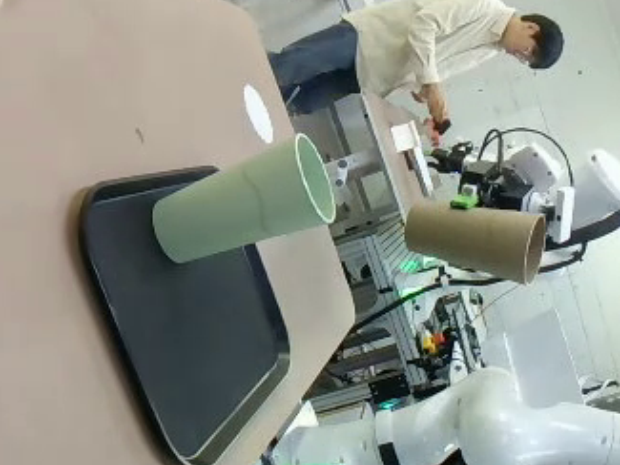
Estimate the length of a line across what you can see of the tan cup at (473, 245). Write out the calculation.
Actual size ~ 7.2 cm
Endpoints: (471, 269), (478, 209)
Apparent size = sqrt((478 - 471)**2 + (269 - 209)**2) = 60 px
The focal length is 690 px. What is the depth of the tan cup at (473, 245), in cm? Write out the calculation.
Depth = focal length * actual size / apparent size = 690 * 7.2 / 60 = 82.8 cm
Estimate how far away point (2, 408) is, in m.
0.388
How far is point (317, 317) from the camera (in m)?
1.037
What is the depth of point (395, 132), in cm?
261.1
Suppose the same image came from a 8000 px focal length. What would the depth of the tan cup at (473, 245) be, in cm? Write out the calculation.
Depth = focal length * actual size / apparent size = 8000 * 7.2 / 60 = 960.0 cm
